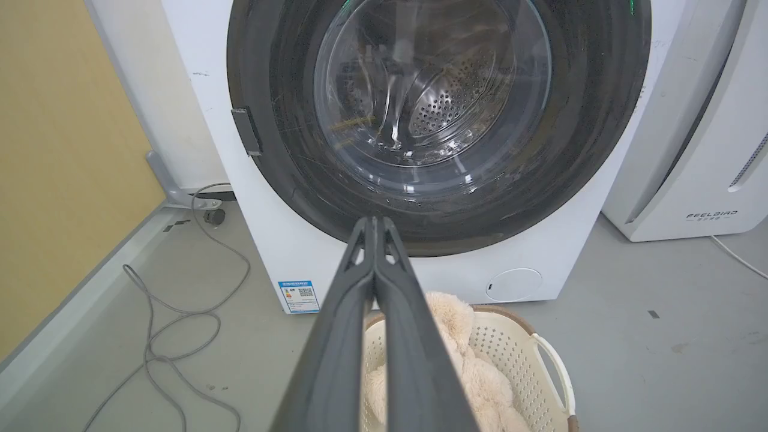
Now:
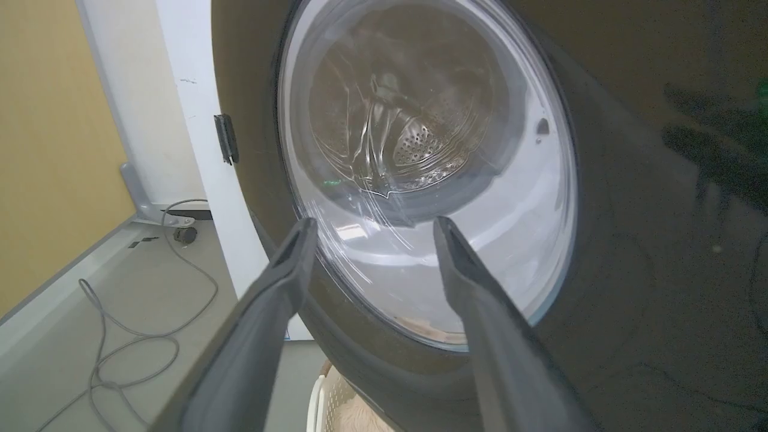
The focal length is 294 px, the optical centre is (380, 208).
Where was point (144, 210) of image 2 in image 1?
[173, 195]
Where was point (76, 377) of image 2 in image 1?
[132, 353]
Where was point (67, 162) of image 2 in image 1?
[96, 156]
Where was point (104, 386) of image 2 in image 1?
[157, 359]
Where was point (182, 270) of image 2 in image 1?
[215, 250]
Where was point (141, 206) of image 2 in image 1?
[171, 192]
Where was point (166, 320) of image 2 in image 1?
[206, 297]
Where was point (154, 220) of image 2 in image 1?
[184, 204]
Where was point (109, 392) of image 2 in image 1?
[162, 364]
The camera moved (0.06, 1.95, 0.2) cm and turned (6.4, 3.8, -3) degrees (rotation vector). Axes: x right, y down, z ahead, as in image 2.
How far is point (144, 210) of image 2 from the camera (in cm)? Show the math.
In image 1: (173, 195)
Lens distortion: small
Without the rotation = (173, 195) rotated by (-6.4, -3.8, 3) degrees = (143, 216)
Disparity in y = 216 − 210 = 6 px, too small to triangulate
Estimated depth ≈ 97.2 cm
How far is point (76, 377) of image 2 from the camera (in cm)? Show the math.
In image 1: (132, 353)
Lens distortion: too large to triangulate
Estimated depth ≈ 56.9 cm
